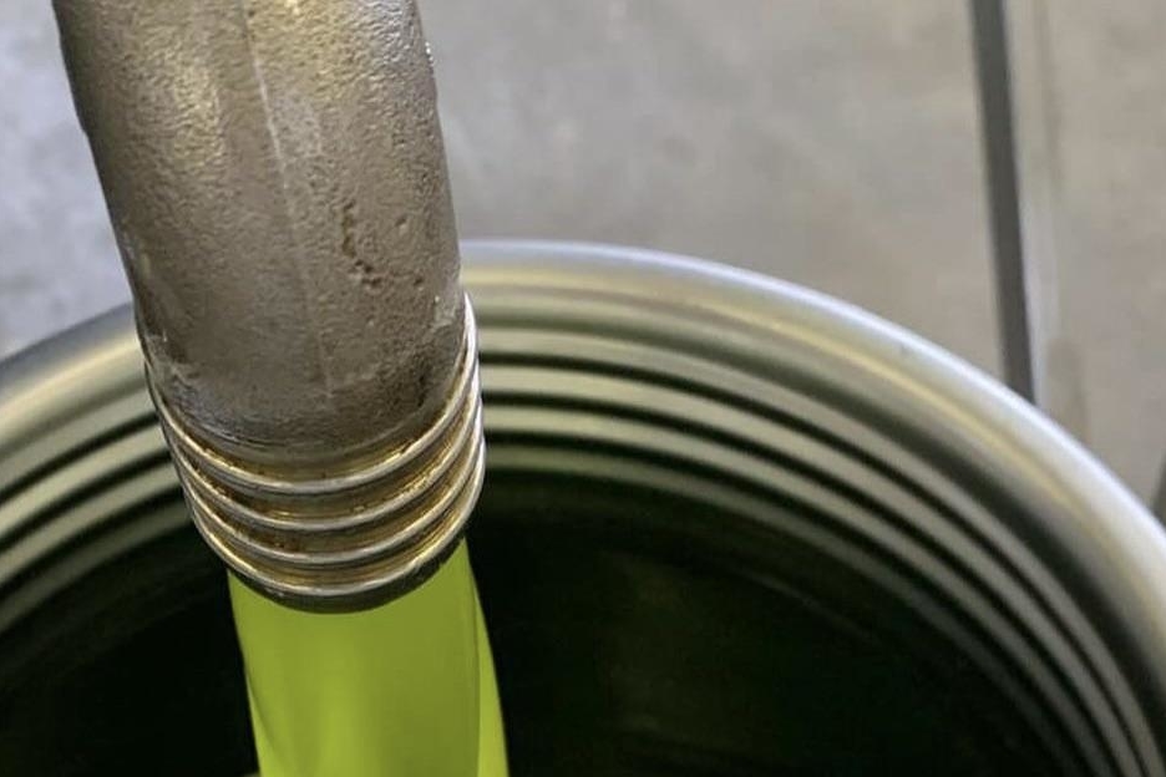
Looking at the threaded metal fitting located at [340, 503] and the spot at pixel [546, 650], the one further back is the spot at pixel [546, 650].
The spot at pixel [779, 539] has a depth from the camera of 63.5 centimetres.
In the real scene, the spot at pixel [699, 538] and the threaded metal fitting located at [340, 503] are separated by 18.0 centimetres, point to point.
The spot at pixel [776, 668] has a depth from the camera of 66.7 centimetres.
The range from the camera to the spot at pixel [699, 538] is 65.2 centimetres.
Between the spot at pixel [776, 668] and the spot at pixel [779, 539], the distance is 4.2 centimetres.
